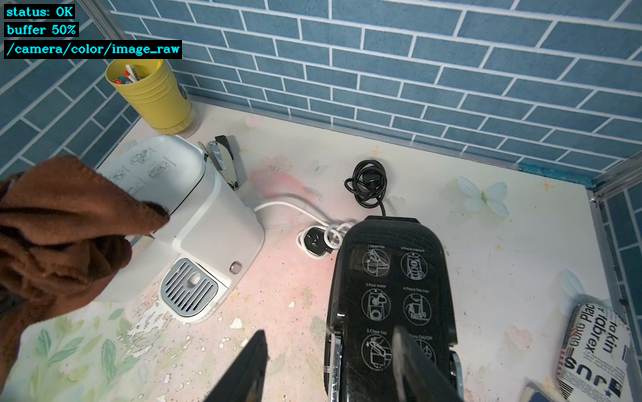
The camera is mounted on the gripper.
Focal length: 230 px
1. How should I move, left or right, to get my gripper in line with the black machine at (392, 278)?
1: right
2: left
1
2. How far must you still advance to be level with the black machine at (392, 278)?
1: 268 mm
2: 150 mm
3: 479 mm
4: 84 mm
4
